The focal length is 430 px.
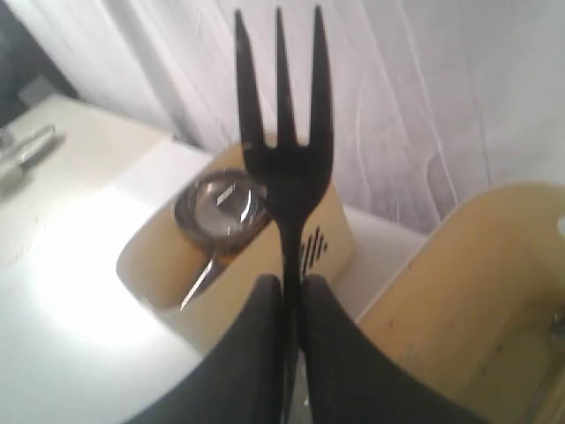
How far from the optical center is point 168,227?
0.50 m

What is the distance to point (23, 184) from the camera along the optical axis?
1.12m

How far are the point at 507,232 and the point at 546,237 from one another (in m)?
0.03

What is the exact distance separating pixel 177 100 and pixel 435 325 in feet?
2.64

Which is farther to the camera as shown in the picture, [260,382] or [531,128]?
[531,128]

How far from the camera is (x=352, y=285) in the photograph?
0.51 m

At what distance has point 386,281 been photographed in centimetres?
49.9

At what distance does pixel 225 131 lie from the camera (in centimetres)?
91.4

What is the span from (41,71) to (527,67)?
168.9cm

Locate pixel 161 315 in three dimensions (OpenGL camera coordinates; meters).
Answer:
(-0.100, -0.101, -0.367)

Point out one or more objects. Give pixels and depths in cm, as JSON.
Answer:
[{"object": "dark fork", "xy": [282, 132], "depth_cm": 10.7}, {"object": "circle bin", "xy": [160, 275], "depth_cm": 48.8}]

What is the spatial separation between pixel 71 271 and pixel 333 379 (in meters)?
0.79

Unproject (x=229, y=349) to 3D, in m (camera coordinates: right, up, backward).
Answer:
(-0.010, -0.028, -0.081)

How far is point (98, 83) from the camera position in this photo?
1.40m

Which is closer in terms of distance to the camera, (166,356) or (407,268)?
(407,268)

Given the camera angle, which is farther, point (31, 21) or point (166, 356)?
point (31, 21)

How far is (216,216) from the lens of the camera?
49.0 centimetres

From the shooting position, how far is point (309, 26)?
538mm
